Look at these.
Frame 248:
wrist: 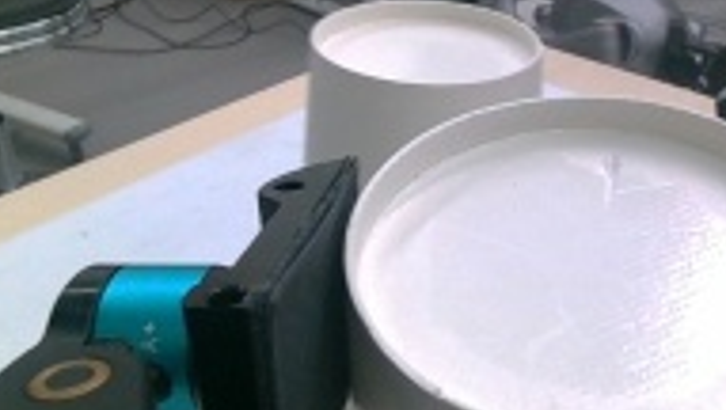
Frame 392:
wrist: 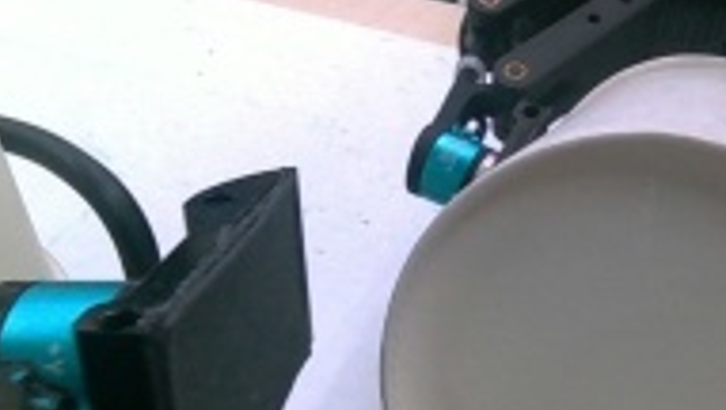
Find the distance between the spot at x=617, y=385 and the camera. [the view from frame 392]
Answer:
8.2 centimeters
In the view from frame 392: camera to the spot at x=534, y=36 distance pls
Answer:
18.4 centimeters
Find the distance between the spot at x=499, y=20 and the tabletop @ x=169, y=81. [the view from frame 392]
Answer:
31.1 centimeters
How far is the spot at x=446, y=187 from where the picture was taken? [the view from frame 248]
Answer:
9.5 centimeters
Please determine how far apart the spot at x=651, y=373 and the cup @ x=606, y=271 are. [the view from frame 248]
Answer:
1.3 centimeters
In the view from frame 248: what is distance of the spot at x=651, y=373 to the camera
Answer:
7.5 centimeters
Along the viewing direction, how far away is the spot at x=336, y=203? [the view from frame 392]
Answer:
37.8 centimeters
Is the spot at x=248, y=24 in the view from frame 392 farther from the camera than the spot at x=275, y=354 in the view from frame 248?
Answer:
Yes
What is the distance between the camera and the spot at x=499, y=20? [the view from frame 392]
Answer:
18.1 centimeters
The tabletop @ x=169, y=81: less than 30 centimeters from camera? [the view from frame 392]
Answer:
No
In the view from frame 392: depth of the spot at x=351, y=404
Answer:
28.2 centimeters
